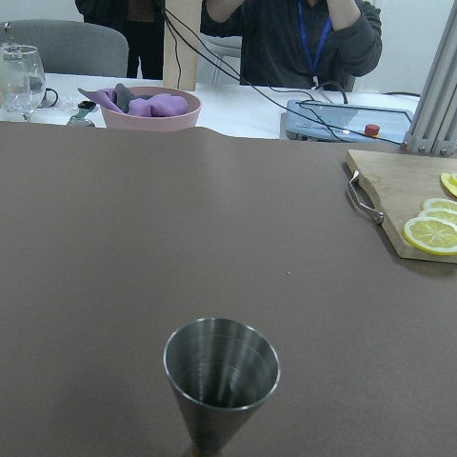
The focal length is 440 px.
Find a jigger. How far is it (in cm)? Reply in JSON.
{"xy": [222, 366], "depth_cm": 20.5}
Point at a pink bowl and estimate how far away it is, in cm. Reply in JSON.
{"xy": [115, 119], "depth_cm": 78.8}
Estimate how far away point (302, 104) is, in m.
1.104
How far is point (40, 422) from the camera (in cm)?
27.8
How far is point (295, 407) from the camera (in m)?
0.296
